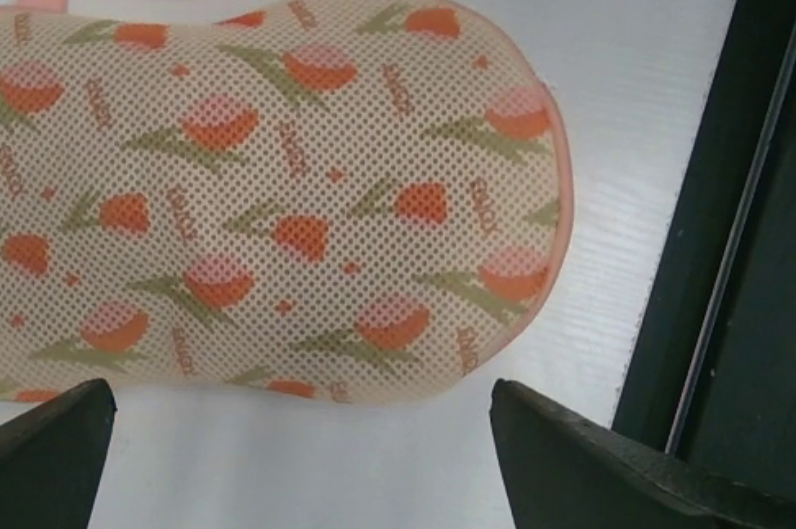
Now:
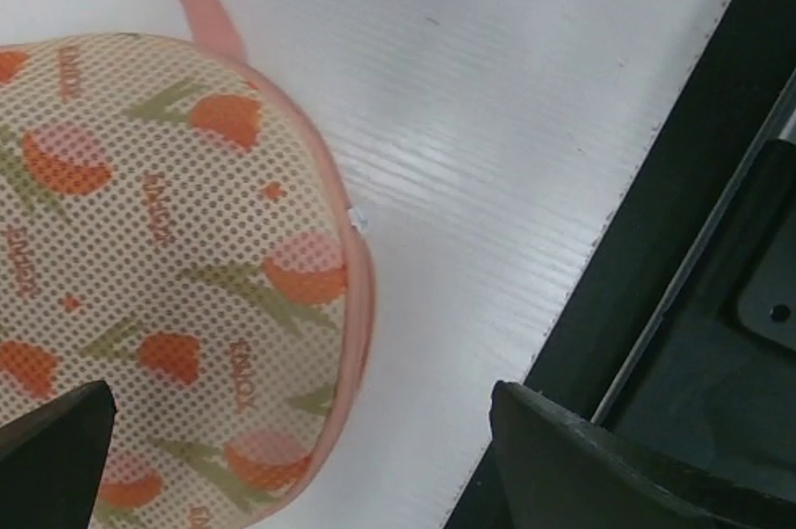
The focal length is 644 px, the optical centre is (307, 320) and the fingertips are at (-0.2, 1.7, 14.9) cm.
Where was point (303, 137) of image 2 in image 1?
[491, 27]
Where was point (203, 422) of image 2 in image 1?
[457, 252]
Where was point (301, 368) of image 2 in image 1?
[531, 189]
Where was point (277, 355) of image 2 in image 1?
[510, 183]
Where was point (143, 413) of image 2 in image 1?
[405, 256]
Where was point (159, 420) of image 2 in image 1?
[420, 259]
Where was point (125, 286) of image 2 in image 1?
[378, 153]
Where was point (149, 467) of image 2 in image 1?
[416, 303]
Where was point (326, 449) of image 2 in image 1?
[559, 259]
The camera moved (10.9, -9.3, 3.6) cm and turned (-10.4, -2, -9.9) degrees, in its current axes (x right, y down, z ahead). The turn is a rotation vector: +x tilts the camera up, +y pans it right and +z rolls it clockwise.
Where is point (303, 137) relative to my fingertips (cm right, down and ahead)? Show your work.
In image 1: (491, 27)
Lens distortion: small
Without the rotation = (491, 27) rotated by (10.4, 2, 9.9) degrees = (601, -89)
Shift in x = 601 - 303 = 298 px
Pixels from centre = 601 - 307 = 294 px
Depth = (focal length · move right - pixels from centre · move ahead) / shift = (644 · 10.9 - 294 · 3.6) / 298 = (7019.6 - 1058.4) / 298 = 5961.2 / 298 = 20.0 cm
Right of the camera = (x - centre x) · depth / focal length = (303 - 307) · 20.0 / 644 = -0.1 cm
Down from the camera = (y - centre y) · depth / focal length = (137 - 320) · 20.0 / 644 = -5.7 cm
Offset = (right, down, depth) - fingertips = (-0.1, -5.7, 20.0) - (-0.2, 1.7, 14.9) = (0.1, -7.4, 5.1) cm
Between the fingers? no
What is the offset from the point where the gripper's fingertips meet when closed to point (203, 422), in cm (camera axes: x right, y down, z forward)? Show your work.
In image 1: (457, 252)
Lens distortion: small
Without the rotation = (457, 252) rotated by (10.4, 2, 9.9) degrees = (506, 160)
Shift in x = 506 - 203 = 303 px
Pixels from centre = 506 - 307 = 199 px
Depth = (focal length · move right - pixels from centre · move ahead) / shift = (644 · 10.9 - 199 · 3.6) / 303 = (7019.6 - 716.4) / 303 = 6303.2 / 303 = 20.8 cm
Right of the camera = (x - centre x) · depth / focal length = (203 - 307) · 20.8 / 644 = -3.4 cm
Down from the camera = (y - centre y) · depth / focal length = (422 - 320) · 20.8 / 644 = 3.3 cm
Offset = (right, down, depth) - fingertips = (-3.4, 3.3, 20.8) - (-0.2, 1.7, 14.9) = (-3.2, 1.6, 5.9) cm
Between the fingers? no
